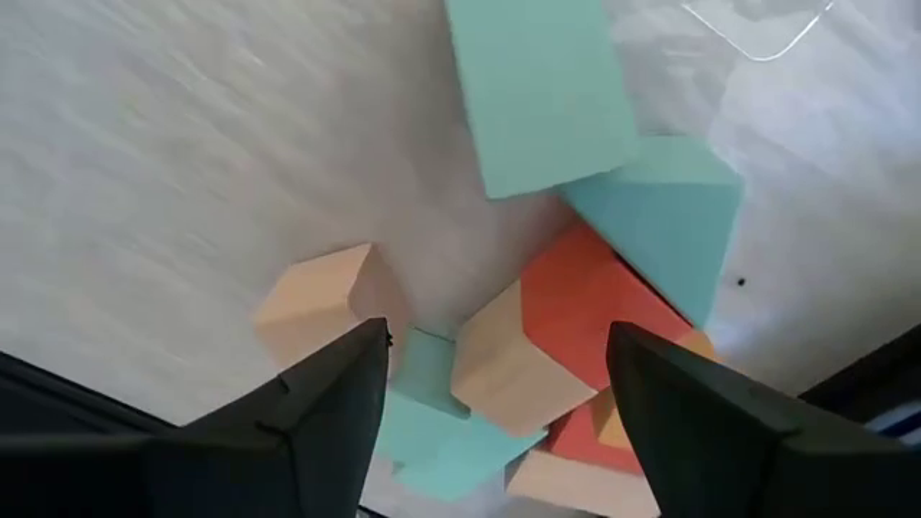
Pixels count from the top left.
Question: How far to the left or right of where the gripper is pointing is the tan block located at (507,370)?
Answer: Looks like 0.3 centimetres right.

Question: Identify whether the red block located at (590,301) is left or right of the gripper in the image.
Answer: The red block located at (590,301)? right.

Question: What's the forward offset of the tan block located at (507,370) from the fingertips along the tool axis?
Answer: About 1.2 centimetres, forward only.

